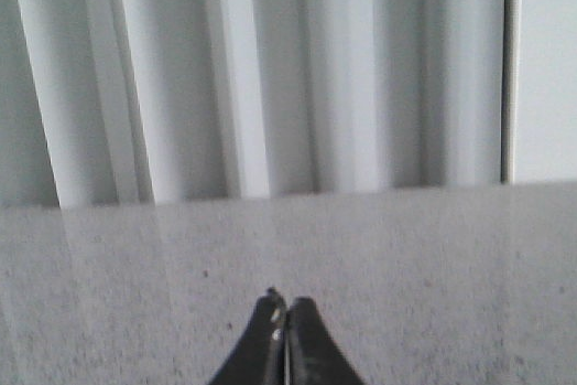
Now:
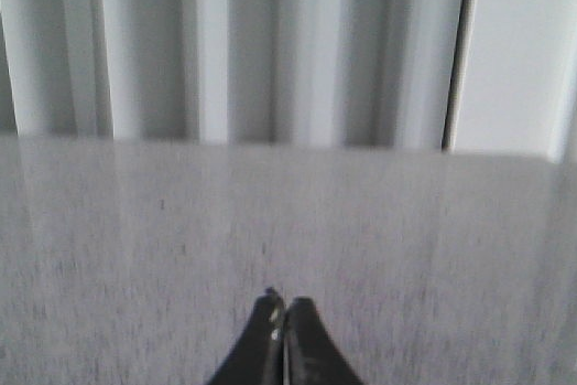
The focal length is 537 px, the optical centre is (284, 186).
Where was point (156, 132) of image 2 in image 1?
[197, 195]
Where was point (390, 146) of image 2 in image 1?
[443, 184]
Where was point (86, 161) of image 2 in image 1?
[127, 230]
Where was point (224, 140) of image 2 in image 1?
[265, 195]
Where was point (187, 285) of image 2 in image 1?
hidden
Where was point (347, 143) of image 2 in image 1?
[396, 186]
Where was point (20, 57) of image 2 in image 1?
[58, 132]
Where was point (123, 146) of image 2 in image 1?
[164, 210]
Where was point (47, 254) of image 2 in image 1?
[86, 336]
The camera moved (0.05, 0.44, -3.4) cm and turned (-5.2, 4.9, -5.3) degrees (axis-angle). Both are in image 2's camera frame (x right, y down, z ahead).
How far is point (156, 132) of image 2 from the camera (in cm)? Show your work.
Match in image 1: (197, 195)
Lens distortion: small
Corrected for the turn = (197, 195) rotated by (5.2, -4.9, 5.3) degrees = (151, 136)
Shift in x = 151 − 156 = -5 px, too small to triangulate
Depth by eye ≈ 69.5 cm
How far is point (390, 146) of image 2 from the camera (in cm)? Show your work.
Match in image 1: (443, 184)
Lens distortion: small
Corrected for the turn = (443, 184) rotated by (5.2, -4.9, 5.3) degrees = (396, 148)
Shift in x = 396 − 390 = 6 px, too small to triangulate
Depth by eye ≈ 68.4 cm
